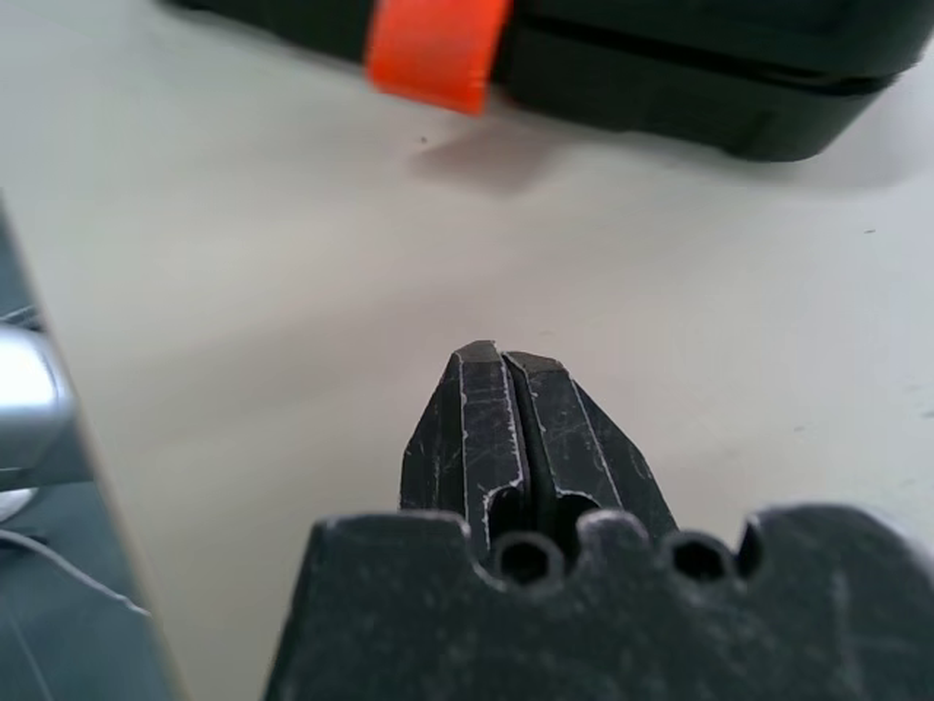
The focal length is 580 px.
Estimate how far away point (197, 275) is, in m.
0.137
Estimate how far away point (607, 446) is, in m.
0.072
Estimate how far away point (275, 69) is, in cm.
17.2
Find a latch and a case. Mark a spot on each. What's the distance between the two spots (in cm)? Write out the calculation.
Latch: at (434, 43), depth ≈ 13.4 cm
Case: at (699, 73), depth ≈ 14.9 cm
Gap in the image plane ≈ 6.8 cm
Depth gap = 14.9 - 13.4 = 1.5 cm
Straight-line distance = √(gap in the image plane² + depth gap²) = √(6.8² + 1.5²) = 7.0 cm
